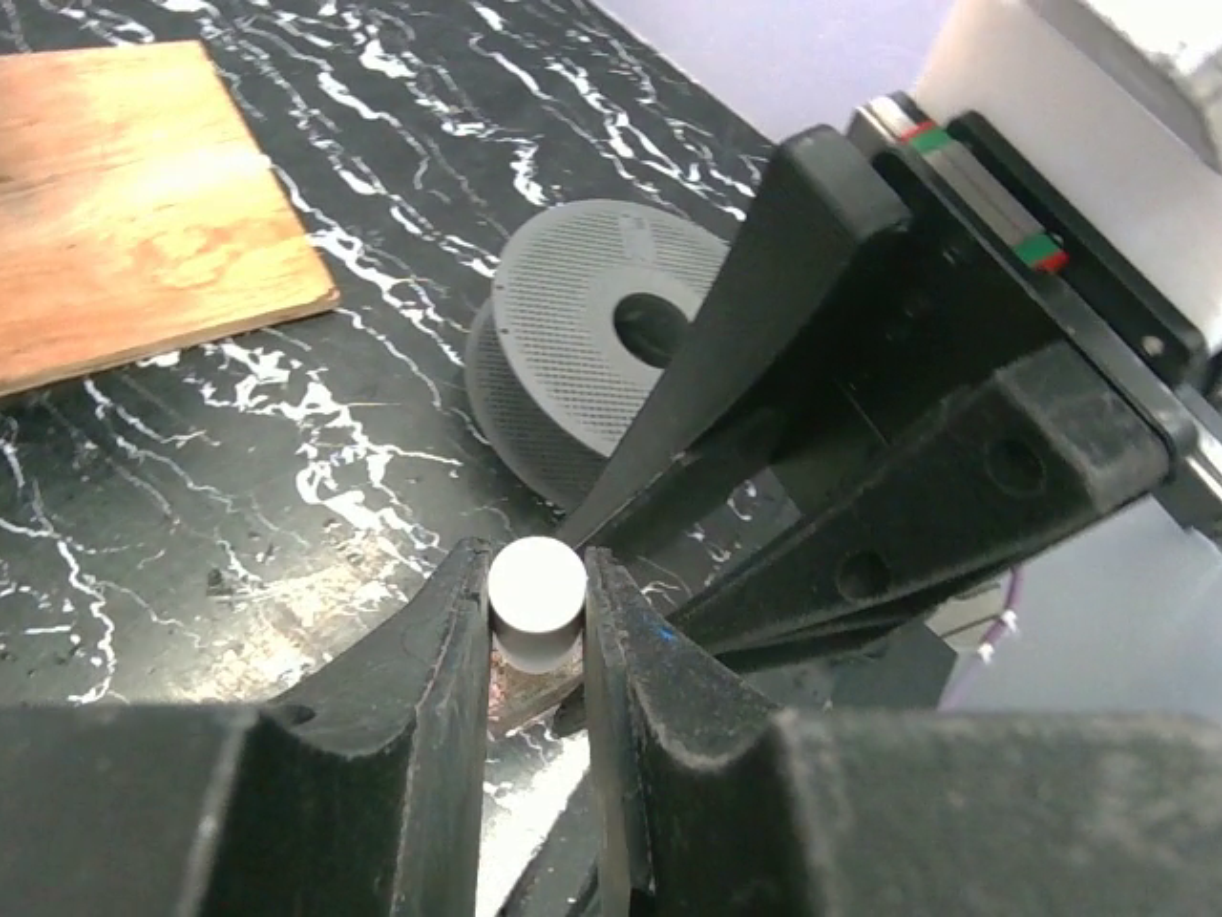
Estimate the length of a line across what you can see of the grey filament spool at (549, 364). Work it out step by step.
Real size ≈ 18.6 cm
Endpoints: (497, 453), (645, 206)
Size in the image = √((645 - 497)² + (453 - 206)²) = 288 px
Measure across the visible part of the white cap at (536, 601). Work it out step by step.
Real size ≈ 2.2 cm
Endpoints: (536, 537), (536, 673)
Size in the image = 673 - 537 = 136 px
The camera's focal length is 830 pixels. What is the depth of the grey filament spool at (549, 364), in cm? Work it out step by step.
Depth = focal length × real size / size in the image = 830 × 18.6 / 288 = 53.6 cm
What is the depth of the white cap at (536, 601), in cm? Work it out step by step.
Depth = focal length × real size / size in the image = 830 × 2.2 / 136 = 13.4 cm
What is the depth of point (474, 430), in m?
0.489
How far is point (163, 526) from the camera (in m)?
0.403
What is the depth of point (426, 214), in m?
0.556
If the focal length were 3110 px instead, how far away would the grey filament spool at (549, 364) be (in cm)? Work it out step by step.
Depth = focal length × real size / size in the image = 3110 × 18.6 / 288 = 200.9 cm
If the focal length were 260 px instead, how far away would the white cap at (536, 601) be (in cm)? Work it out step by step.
Depth = focal length × real size / size in the image = 260 × 2.2 / 136 = 4.2 cm
